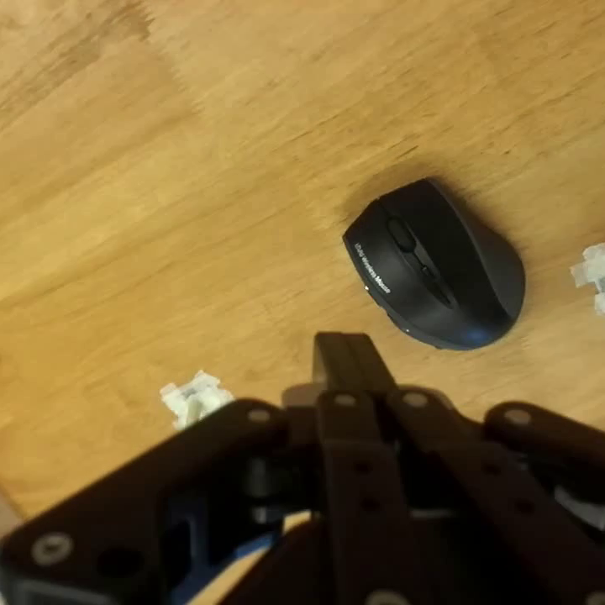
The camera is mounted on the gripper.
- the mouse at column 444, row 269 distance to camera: 30.6 centimeters.
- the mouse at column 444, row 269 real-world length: 10.0 centimeters.
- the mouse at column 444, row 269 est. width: 6.9 centimeters.
